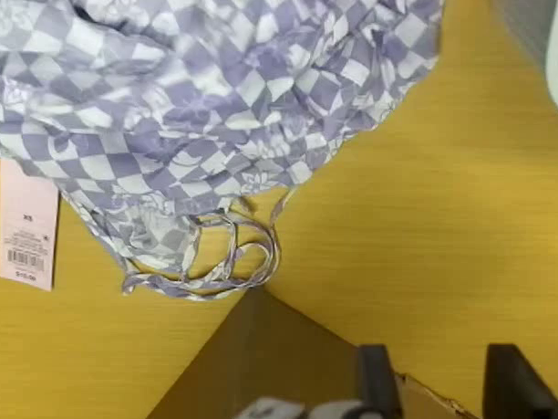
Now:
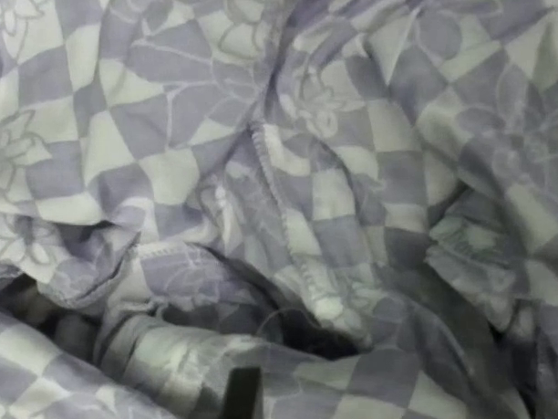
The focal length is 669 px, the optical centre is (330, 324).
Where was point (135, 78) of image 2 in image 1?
out of view
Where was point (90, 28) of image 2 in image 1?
out of view
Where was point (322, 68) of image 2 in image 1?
out of view
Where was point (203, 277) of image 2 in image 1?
out of view
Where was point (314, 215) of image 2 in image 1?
out of view
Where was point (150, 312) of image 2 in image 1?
out of view
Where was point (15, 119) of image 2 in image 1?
out of view
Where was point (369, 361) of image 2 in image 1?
out of view
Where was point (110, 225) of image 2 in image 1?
out of view
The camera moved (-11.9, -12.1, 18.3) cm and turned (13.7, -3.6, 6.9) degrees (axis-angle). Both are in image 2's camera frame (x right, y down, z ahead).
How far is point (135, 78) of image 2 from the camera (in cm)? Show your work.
Same point in image 1: out of view, so can't triangulate
Estimated depth ≈ 18.3 cm
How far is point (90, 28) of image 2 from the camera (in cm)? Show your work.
Same point in image 1: out of view, so can't triangulate
Estimated depth ≈ 18.4 cm
